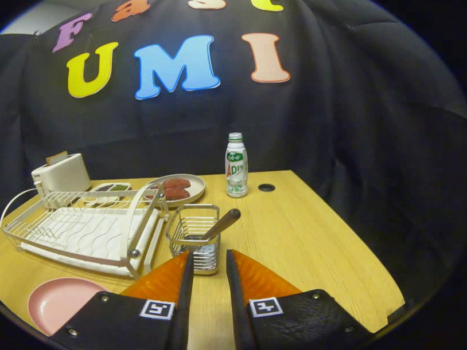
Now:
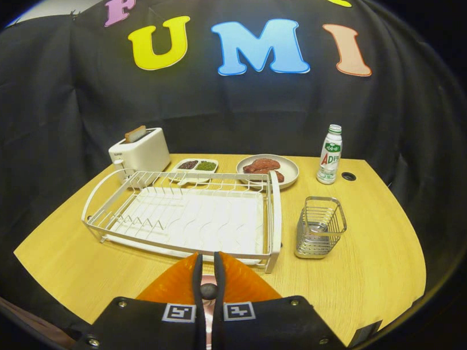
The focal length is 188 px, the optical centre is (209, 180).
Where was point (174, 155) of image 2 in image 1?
[95, 181]
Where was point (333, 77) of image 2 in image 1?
[247, 88]
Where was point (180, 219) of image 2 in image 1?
[78, 234]
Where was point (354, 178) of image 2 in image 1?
[273, 189]
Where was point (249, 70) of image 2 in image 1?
[162, 92]
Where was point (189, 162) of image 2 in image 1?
[106, 187]
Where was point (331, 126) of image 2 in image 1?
[231, 135]
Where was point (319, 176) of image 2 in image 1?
[227, 189]
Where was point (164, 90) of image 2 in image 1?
[89, 116]
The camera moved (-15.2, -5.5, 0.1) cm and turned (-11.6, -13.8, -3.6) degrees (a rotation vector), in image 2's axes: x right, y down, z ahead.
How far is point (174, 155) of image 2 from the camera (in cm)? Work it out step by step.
In image 1: (95, 181)
Lens distortion: too large to triangulate
Depth: about 81.5 cm
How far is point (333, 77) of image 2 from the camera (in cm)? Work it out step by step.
In image 1: (247, 88)
Lens distortion: too large to triangulate
Depth: about 47.4 cm
